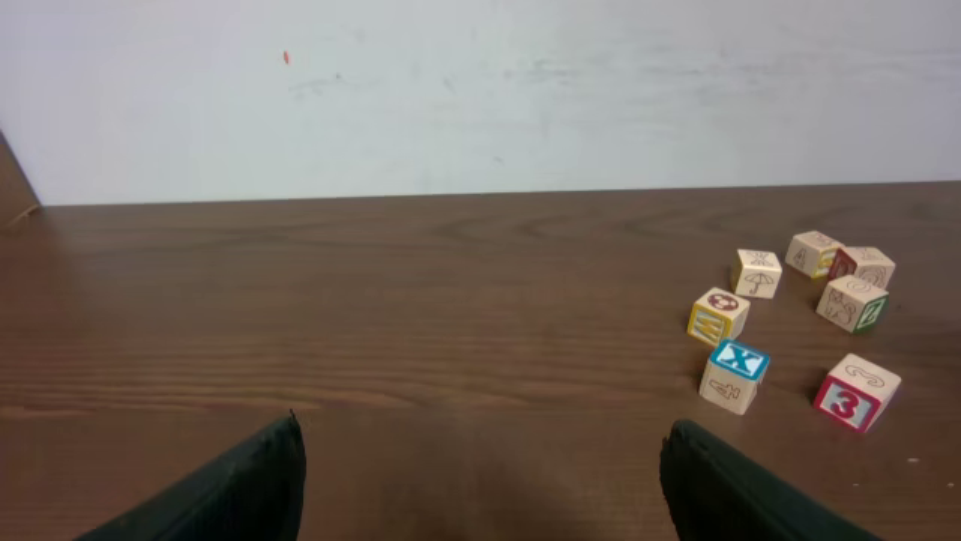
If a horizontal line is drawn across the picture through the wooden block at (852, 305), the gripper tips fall below it.
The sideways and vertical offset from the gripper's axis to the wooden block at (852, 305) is 274 millimetres right and 109 millimetres down.
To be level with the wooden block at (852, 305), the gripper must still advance 241 millimetres.
